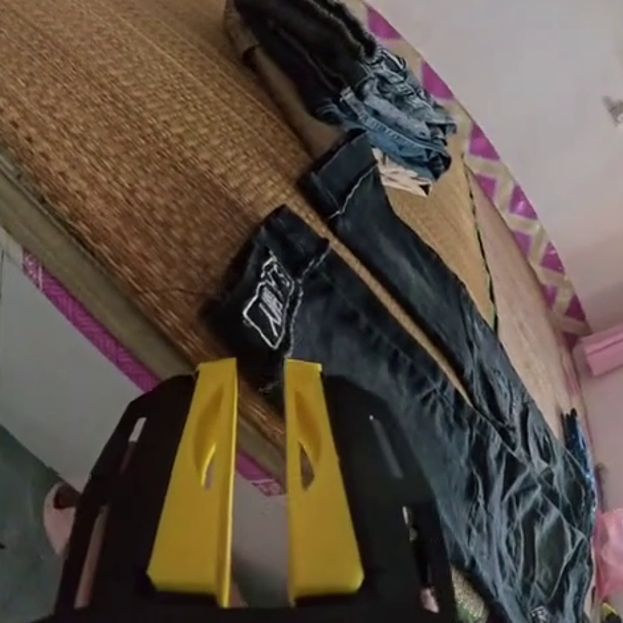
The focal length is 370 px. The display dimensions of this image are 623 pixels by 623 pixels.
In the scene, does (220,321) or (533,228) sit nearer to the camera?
(220,321)

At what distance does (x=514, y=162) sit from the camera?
3.796 metres

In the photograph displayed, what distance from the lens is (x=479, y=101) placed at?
11.503ft

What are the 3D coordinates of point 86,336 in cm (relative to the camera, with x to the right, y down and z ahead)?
(-29.2, 2.6, 43.0)

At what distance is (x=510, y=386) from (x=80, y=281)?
5.144ft

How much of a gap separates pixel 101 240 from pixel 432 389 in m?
0.717

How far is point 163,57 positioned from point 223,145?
1.094 feet

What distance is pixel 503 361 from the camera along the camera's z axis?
56.57 inches

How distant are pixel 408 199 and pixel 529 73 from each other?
3.312 meters

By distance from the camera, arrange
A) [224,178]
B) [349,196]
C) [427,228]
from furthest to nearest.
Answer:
1. [427,228]
2. [349,196]
3. [224,178]

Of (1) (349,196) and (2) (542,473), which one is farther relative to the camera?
(2) (542,473)

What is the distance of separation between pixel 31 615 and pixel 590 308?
640.6 cm

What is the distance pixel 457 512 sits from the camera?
0.695 metres

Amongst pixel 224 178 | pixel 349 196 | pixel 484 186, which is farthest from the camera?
pixel 484 186

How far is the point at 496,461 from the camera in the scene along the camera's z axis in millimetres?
921

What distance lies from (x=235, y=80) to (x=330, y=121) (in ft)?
0.972

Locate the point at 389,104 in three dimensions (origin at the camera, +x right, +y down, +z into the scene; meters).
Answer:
(0.229, -0.592, 0.981)

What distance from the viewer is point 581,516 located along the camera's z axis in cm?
160.6

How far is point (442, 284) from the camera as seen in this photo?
1.201 meters

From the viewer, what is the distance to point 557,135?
11.317 ft

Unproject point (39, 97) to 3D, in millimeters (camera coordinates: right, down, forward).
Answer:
(-409, -354, 436)

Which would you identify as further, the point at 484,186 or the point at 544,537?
the point at 484,186

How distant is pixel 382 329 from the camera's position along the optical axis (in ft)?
2.452
